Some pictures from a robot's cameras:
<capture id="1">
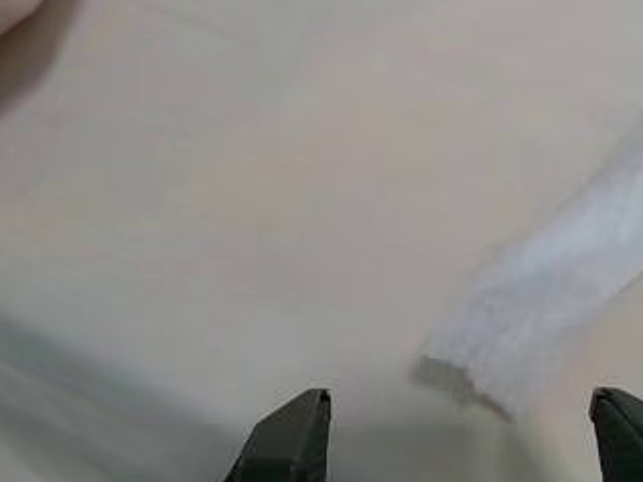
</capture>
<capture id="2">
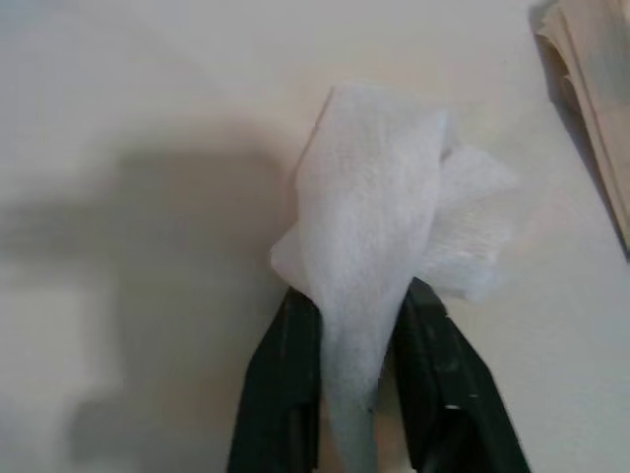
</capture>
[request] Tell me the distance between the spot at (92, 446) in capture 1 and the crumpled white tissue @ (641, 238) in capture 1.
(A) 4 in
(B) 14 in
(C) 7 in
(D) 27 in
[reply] C
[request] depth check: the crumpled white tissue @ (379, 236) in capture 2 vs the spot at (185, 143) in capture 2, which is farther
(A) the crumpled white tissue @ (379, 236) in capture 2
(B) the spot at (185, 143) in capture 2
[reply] B
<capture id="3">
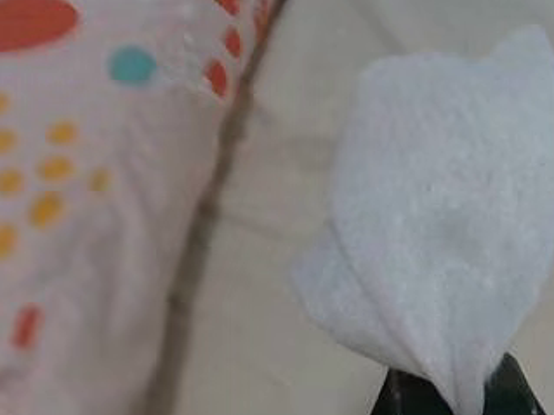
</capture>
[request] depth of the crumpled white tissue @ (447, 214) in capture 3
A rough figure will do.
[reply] 4 in.
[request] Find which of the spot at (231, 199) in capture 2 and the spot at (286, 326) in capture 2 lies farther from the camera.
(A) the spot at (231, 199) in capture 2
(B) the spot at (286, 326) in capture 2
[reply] A
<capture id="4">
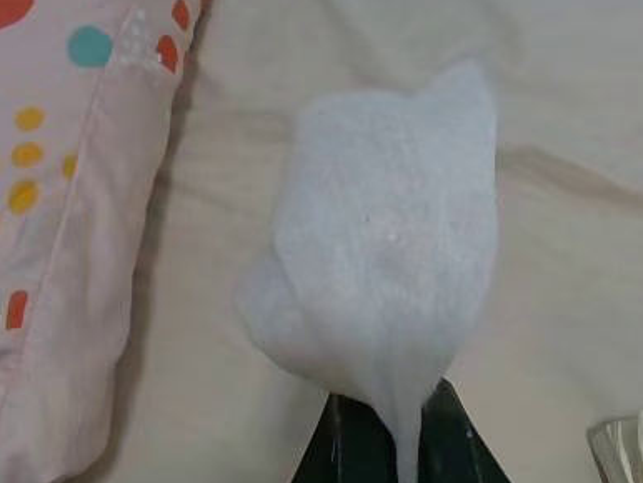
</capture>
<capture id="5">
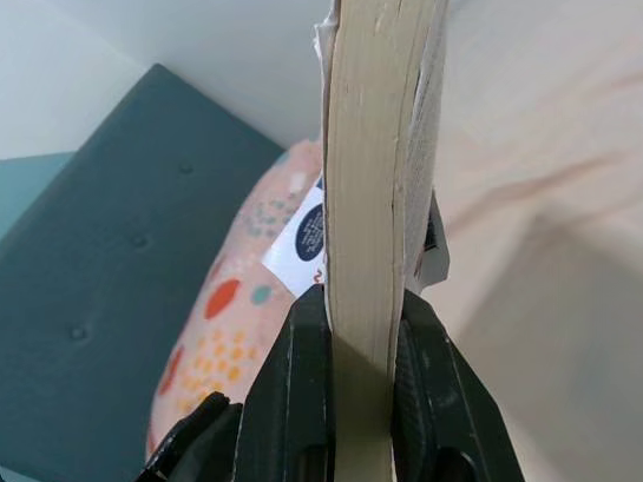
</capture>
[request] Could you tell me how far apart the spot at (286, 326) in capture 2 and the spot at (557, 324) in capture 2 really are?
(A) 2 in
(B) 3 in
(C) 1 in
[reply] B
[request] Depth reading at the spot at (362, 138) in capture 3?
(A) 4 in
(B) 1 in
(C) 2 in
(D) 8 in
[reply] A
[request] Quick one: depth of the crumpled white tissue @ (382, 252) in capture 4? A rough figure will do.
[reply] 3 in.
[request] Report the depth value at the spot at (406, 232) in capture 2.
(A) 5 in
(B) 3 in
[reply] B
